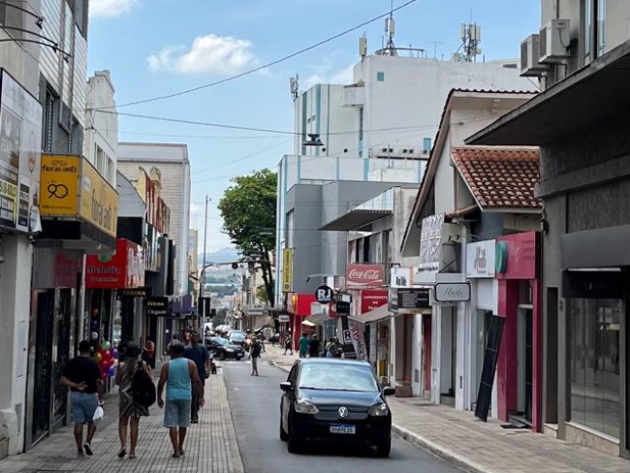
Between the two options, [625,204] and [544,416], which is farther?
[544,416]

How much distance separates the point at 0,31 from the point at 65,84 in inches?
205

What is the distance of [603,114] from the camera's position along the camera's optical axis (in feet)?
47.9

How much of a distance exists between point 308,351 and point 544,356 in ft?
76.2

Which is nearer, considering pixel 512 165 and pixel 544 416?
pixel 544 416

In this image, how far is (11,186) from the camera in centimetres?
1131

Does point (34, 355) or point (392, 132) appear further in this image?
point (392, 132)

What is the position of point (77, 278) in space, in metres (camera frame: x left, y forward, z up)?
(4.58, 18.16, -0.81)

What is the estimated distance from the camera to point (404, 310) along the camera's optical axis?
27.0 metres

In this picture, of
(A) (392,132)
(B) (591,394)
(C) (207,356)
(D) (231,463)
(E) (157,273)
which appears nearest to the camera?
(D) (231,463)

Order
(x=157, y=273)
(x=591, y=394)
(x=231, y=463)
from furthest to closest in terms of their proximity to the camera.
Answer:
(x=157, y=273), (x=591, y=394), (x=231, y=463)

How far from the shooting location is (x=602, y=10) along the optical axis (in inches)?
592

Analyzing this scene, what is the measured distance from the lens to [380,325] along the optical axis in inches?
1439

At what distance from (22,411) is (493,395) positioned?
35.7 ft

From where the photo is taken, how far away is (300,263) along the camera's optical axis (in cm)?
6247

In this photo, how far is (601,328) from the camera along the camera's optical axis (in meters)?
15.2

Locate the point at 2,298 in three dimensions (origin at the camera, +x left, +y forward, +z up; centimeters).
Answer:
(411, 1240, -81)

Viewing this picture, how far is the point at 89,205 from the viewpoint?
44.8ft

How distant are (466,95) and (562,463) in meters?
12.0

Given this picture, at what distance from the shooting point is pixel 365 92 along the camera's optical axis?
62.8 m

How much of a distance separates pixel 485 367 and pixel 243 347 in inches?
1745

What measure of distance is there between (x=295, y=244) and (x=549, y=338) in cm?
4527

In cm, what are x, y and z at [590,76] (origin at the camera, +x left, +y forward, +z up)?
(-351, 1200, 204)
